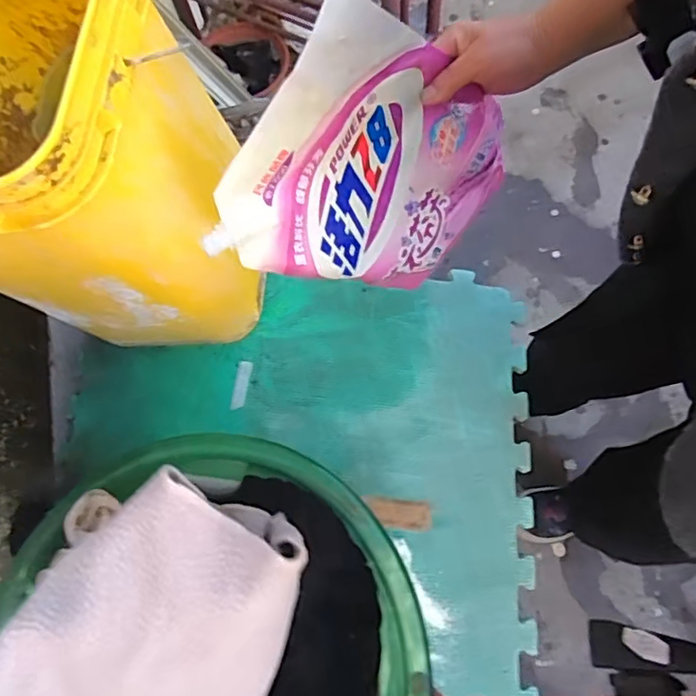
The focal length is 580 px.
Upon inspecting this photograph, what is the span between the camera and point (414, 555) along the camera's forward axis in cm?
60.7

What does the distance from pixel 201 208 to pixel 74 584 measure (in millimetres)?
323

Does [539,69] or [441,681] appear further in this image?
[441,681]

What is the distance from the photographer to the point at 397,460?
0.64m

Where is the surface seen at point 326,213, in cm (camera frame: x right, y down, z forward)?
(-1.9, -11.9, 50.4)

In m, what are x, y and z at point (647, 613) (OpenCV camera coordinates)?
(0.558, 0.492, 1.095)

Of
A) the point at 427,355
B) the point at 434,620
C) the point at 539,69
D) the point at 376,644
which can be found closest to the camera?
the point at 539,69

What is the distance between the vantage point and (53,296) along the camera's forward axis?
56.0 cm

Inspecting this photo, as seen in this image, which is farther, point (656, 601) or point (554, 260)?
point (554, 260)

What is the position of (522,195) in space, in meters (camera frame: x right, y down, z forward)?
(0.417, -0.365, 1.366)

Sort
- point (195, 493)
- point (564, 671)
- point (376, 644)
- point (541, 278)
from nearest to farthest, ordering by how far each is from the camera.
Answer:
point (195, 493) < point (376, 644) < point (564, 671) < point (541, 278)

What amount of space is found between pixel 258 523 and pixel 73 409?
44.0cm

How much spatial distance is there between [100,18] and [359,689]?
22.93 inches

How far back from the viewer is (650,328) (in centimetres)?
72.4

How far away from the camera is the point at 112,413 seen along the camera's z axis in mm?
715

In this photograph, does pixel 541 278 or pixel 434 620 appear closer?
pixel 434 620

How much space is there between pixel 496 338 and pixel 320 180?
32.9 cm

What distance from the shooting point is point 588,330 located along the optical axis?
752 millimetres

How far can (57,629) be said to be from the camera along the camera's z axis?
1.173ft

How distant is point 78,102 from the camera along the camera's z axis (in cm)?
40.2

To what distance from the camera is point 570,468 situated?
1.19 meters

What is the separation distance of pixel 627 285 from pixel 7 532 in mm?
813

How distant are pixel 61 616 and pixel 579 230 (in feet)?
4.20
